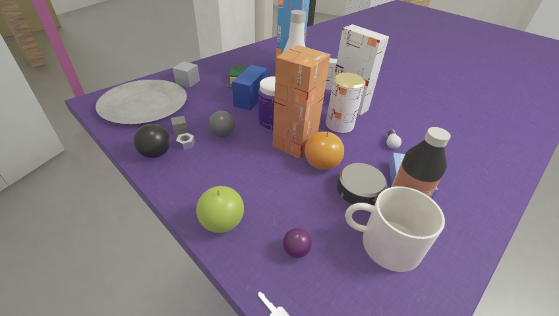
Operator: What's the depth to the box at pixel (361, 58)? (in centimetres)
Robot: 67.9 cm or so.
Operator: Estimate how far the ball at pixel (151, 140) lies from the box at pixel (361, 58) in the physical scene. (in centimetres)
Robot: ~47.8 cm
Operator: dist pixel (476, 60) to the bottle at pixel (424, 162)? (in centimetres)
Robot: I'd say 85.3 cm.
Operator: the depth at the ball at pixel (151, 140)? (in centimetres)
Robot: Roughly 55.9 cm from the viewpoint.
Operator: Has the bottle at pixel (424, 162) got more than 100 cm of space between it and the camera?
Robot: no
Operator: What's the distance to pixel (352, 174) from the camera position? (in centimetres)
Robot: Around 54.3 cm.
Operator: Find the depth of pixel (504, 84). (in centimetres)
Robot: Pixel (504, 84) sits about 92.1 cm away.
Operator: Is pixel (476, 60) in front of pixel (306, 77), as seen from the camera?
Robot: no
